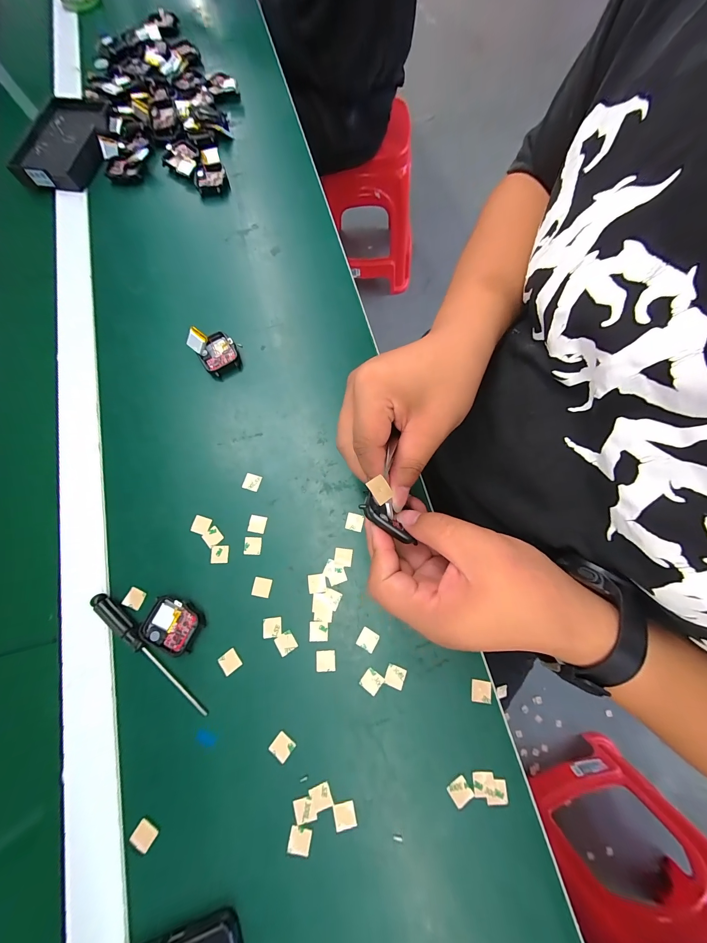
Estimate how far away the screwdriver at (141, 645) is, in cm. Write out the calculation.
Edge pixels: (92, 597), (208, 713)
Physical span across the view: about 13.3 cm
Span in pixels = sqrt((208 - 92)^2 + (713 - 597)^2) = 164 px
Focal length: about 310 px
Distance = focal length * physical span / span in pixels = 310 * 13.3 / 164 = 25.1 cm
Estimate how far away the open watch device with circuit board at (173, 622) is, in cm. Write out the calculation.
Edge pixels: (189, 601), (161, 649)
Physical span across the view: about 4.7 cm
Span in pixels = sqrt((189 - 161)^2 + (649 - 601)^2) = 56 px
Distance = focal length * physical span / span in pixels = 310 * 4.7 / 56 = 26.0 cm
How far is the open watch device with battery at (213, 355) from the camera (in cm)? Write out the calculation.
Edge pixels: (192, 326), (227, 372)
Physical span across the view: about 6.1 cm
Span in pixels = sqrt((227 - 192)^2 + (372 - 326)^2) = 58 px
Distance = focal length * physical span / span in pixels = 310 * 6.1 / 58 = 32.6 cm
